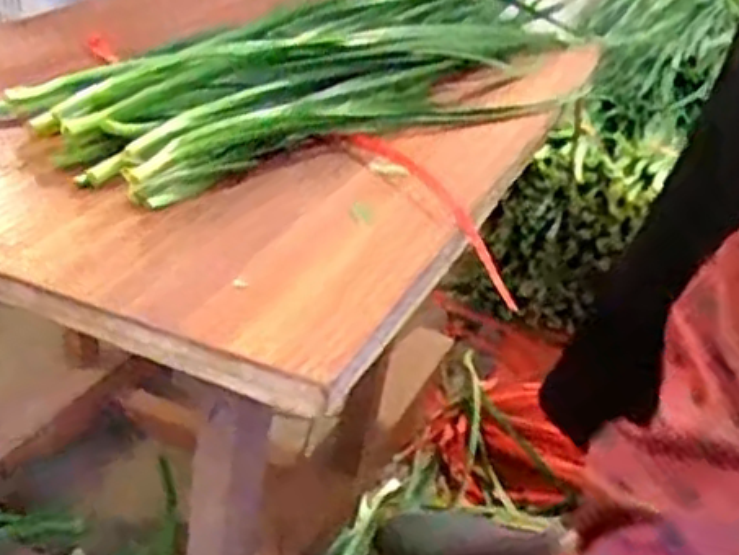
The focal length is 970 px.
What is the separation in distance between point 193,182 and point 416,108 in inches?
7.03

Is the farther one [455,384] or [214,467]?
[455,384]

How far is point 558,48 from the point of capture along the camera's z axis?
0.773 m

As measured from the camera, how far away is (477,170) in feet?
1.769

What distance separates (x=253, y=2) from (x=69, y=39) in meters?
0.237

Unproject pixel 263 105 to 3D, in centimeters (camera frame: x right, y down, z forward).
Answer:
(-5.7, -9.3, 52.2)

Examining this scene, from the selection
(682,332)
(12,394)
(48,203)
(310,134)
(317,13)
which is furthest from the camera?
(12,394)

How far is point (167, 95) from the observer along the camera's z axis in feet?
1.624

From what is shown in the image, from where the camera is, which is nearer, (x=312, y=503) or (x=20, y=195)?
(x=20, y=195)

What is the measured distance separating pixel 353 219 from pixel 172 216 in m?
0.085

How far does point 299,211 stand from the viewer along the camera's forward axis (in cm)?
45.4

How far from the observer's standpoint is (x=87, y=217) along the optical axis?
1.387ft

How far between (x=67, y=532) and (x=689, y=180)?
43.0cm

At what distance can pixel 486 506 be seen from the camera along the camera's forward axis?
2.393ft

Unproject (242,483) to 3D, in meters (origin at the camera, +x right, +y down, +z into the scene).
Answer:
(-0.061, 0.100, 0.463)

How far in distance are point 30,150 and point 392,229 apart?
19.0 cm

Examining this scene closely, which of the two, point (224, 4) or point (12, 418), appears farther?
point (224, 4)

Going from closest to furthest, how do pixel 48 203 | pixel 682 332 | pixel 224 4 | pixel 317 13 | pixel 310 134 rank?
1. pixel 682 332
2. pixel 48 203
3. pixel 310 134
4. pixel 317 13
5. pixel 224 4

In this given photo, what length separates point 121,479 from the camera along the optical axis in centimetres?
71.0

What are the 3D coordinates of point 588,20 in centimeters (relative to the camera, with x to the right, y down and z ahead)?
(26.9, -32.2, 129.3)

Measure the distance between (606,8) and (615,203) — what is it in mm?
493

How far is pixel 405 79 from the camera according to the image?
61.8 cm

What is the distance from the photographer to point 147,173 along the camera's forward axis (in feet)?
1.424
